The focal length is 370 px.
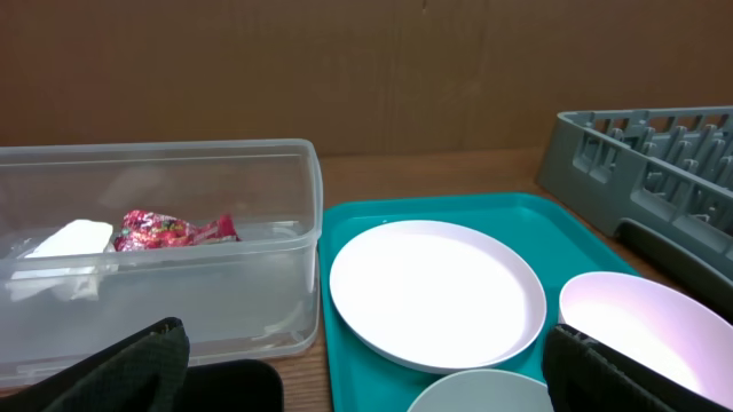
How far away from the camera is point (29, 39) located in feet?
1.558

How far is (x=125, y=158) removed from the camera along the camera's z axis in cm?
36.5

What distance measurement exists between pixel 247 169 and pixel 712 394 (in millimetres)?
417

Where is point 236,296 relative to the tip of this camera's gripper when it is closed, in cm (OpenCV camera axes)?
(-9.0, 2.9, 16.2)

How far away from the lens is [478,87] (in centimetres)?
61.0

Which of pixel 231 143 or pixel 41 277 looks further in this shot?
pixel 231 143

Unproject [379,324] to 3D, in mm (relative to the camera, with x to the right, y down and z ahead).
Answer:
(10, 96, 303)

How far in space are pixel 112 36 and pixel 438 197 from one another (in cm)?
47.6

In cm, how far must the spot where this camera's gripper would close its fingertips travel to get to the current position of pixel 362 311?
22.4

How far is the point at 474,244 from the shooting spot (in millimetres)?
388

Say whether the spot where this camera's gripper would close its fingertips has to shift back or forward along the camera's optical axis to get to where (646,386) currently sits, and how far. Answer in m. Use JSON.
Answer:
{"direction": "back", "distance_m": 0.032}

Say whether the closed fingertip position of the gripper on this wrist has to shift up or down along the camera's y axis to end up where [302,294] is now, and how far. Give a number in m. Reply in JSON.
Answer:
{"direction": "down", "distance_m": 0.030}

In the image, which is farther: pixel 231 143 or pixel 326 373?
pixel 231 143

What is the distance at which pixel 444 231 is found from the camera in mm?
402

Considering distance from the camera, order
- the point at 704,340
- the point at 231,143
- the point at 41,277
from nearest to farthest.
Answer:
the point at 41,277, the point at 704,340, the point at 231,143

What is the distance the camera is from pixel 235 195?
15.88 inches

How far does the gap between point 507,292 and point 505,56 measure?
41.7 centimetres

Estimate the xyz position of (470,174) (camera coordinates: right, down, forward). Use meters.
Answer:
(0.160, -0.051, 0.581)

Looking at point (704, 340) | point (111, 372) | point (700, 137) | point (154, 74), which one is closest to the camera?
point (111, 372)

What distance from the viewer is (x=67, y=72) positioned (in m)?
0.500

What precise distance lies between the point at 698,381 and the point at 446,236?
224 mm

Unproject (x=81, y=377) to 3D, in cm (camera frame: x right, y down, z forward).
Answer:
(-4.9, 2.9, 6.3)

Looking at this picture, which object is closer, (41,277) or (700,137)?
(41,277)

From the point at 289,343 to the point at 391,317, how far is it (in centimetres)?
8.5

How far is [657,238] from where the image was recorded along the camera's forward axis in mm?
383

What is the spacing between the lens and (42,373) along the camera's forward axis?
258 millimetres

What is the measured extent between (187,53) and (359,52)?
0.787 ft
